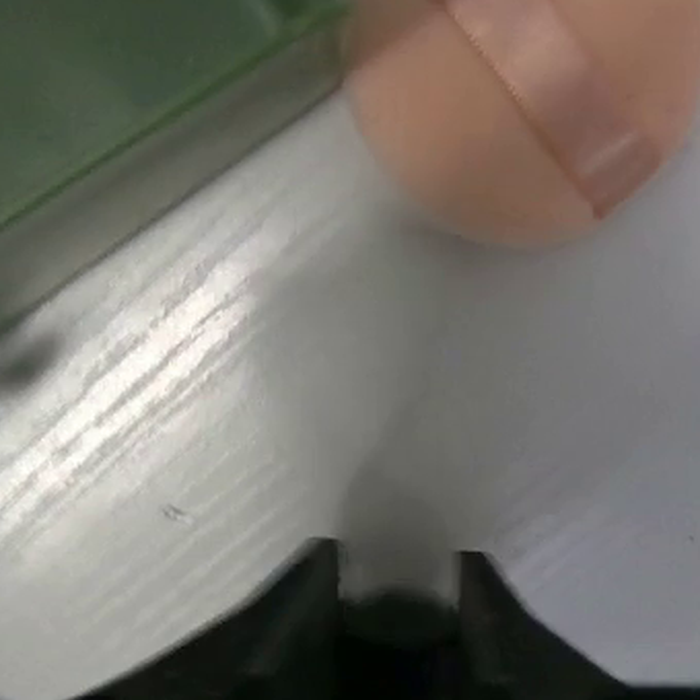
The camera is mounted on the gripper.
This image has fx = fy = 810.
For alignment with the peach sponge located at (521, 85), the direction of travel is right.
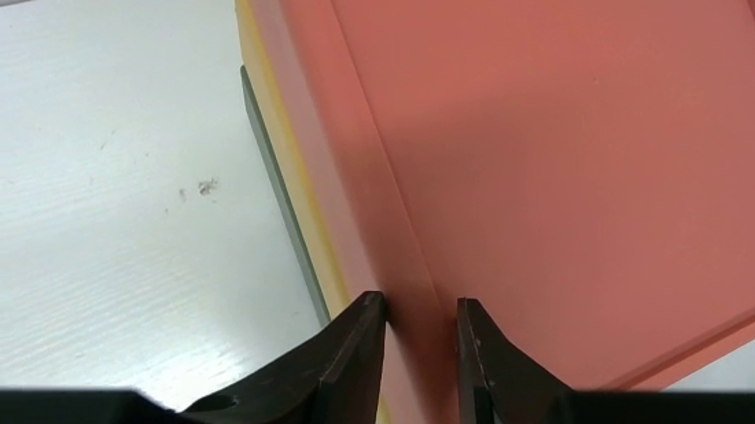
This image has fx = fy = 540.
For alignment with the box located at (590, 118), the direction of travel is right.
